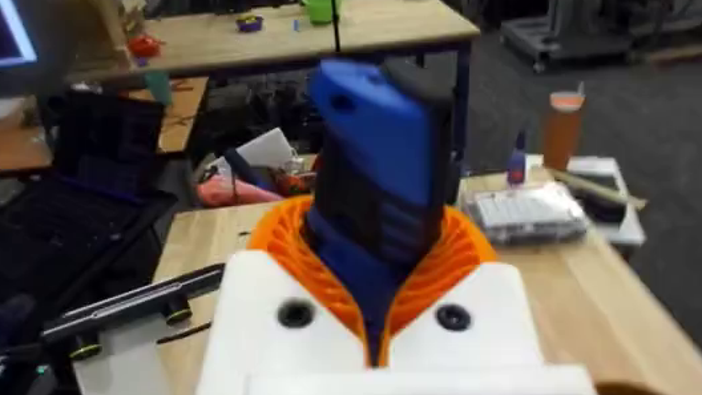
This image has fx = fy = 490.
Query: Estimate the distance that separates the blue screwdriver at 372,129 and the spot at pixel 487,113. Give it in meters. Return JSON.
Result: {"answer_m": 3.46}
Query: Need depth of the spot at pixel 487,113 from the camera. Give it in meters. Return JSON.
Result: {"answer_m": 3.42}
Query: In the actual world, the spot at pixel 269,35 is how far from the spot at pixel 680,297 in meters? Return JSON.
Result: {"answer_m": 2.23}
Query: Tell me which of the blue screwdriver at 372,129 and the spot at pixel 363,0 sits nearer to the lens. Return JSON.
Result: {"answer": "blue screwdriver at 372,129"}
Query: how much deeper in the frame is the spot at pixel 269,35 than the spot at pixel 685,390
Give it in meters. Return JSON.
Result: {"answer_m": 1.89}
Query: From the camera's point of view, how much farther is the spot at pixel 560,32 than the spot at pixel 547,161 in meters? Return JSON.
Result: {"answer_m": 2.63}
